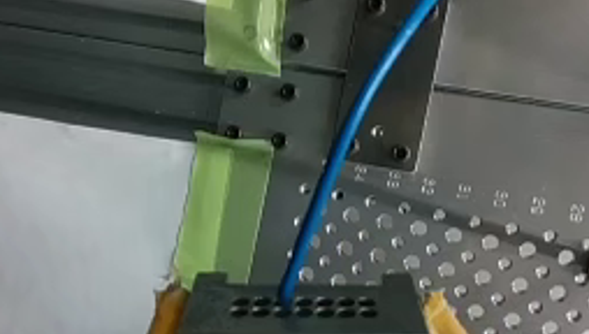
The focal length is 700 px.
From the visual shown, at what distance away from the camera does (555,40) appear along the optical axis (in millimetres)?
387

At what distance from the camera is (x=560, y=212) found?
382 mm

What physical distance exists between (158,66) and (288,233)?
0.137m

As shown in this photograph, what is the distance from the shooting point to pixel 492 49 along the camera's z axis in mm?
395

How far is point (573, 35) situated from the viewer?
384 mm

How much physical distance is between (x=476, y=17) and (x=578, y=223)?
127mm

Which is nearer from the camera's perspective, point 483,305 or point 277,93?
point 483,305

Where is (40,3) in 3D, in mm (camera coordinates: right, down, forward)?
(-168, -108, 473)

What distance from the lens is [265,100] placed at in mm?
425

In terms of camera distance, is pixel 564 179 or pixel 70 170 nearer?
pixel 564 179

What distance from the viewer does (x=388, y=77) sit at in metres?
0.404

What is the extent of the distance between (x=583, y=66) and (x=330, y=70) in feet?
0.454

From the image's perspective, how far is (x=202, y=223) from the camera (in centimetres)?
43.1

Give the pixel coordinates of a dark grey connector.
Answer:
[302, 325]

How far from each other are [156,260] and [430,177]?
0.178 meters

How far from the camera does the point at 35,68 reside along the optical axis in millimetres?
474

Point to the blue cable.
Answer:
[355,119]

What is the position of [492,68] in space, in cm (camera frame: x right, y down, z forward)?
(11.0, -5.4, 39.4)

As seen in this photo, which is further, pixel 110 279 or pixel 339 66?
pixel 110 279
